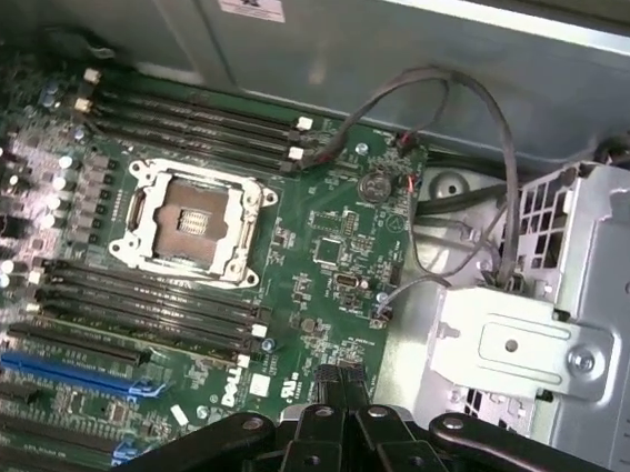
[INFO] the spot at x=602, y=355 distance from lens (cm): 20.9
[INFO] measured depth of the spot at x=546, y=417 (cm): 21.0
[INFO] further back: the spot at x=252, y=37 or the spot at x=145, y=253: spot at x=145, y=253
